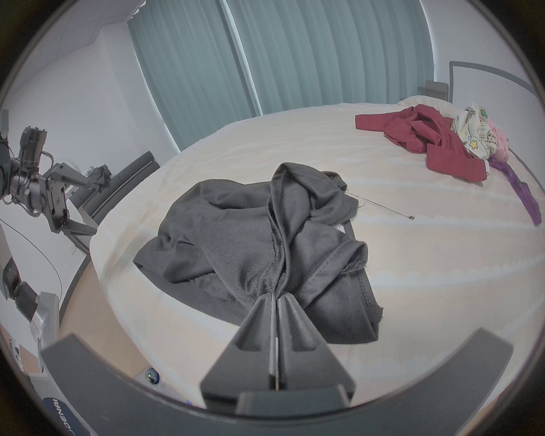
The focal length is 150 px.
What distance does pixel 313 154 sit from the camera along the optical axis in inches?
11.86

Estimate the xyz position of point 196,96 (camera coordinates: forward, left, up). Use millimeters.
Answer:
(1338, 911, 1474)

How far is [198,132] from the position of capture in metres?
1.737

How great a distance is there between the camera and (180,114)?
1.559 meters

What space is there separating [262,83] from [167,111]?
4.836 feet

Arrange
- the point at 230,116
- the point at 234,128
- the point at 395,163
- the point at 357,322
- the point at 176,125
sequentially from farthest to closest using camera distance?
the point at 176,125
the point at 230,116
the point at 234,128
the point at 395,163
the point at 357,322

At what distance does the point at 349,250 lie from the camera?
107 millimetres

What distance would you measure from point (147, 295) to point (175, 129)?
8.239 feet

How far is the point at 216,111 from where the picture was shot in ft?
4.795

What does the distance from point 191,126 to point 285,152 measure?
6.821 ft

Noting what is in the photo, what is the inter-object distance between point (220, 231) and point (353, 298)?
126 mm

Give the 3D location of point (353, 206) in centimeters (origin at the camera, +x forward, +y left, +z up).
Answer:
(16.3, -9.8, 1.4)

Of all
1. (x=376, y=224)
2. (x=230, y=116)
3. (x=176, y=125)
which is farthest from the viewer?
(x=176, y=125)

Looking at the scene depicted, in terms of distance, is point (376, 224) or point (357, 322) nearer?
point (357, 322)

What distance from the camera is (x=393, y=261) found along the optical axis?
0.373 ft

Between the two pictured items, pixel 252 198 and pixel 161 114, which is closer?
pixel 252 198

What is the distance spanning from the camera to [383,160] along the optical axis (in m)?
0.228

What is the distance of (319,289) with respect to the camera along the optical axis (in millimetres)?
97

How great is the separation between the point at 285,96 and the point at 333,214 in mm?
1587

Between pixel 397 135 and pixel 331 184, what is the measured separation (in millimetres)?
307

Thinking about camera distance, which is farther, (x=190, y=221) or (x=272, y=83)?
(x=272, y=83)

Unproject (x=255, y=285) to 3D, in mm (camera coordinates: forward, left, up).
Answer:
(100, 12, -49)

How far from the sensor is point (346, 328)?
80mm
